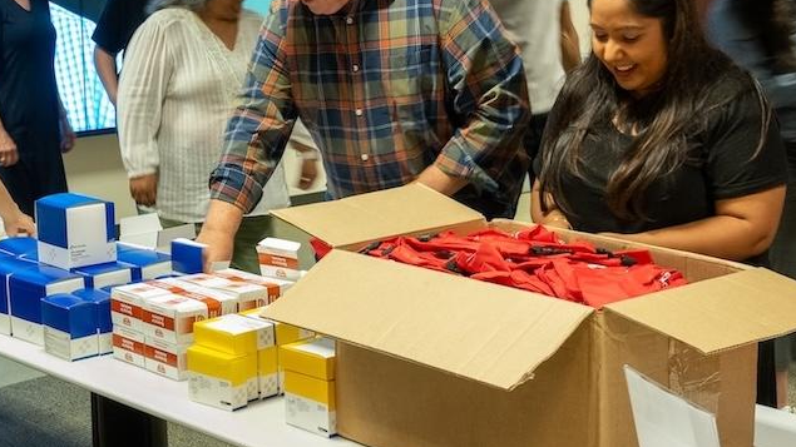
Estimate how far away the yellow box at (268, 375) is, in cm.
192.2
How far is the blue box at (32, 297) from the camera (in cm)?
227.5
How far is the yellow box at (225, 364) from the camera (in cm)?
187.8
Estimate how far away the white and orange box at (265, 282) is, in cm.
218.6
